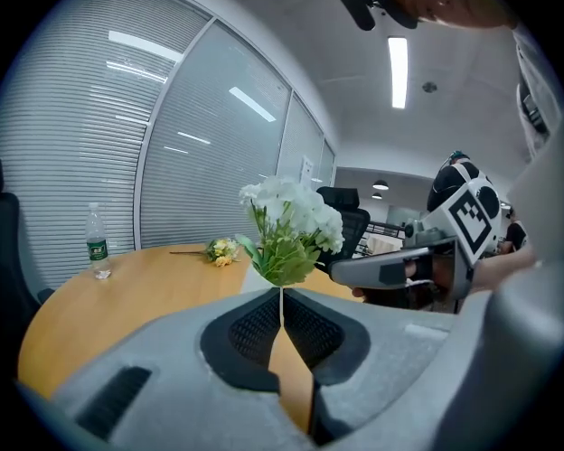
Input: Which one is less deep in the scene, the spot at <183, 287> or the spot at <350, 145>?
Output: spot at <183, 287>
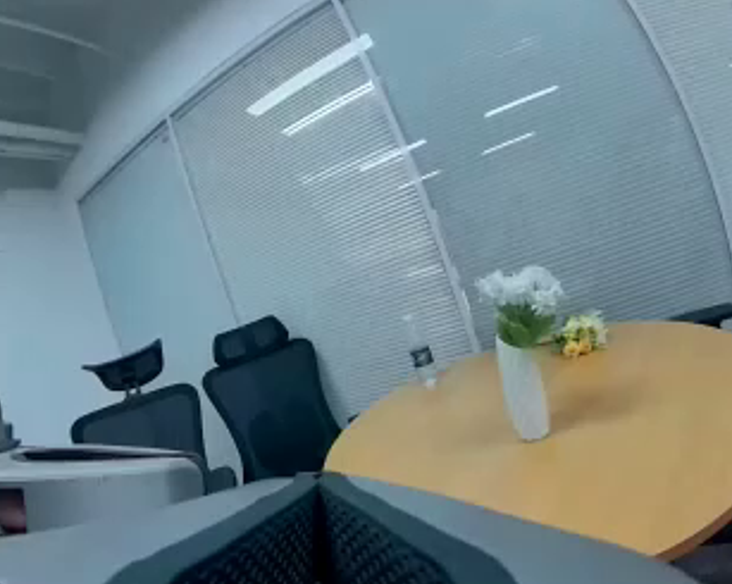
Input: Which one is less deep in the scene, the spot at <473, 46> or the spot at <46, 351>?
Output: spot at <473, 46>
